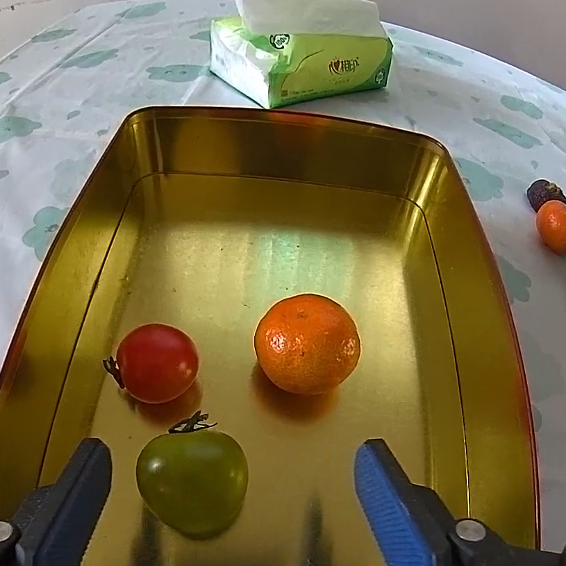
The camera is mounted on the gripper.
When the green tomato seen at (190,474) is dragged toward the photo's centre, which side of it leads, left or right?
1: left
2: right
2: right
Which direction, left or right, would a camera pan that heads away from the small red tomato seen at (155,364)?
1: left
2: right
2: right
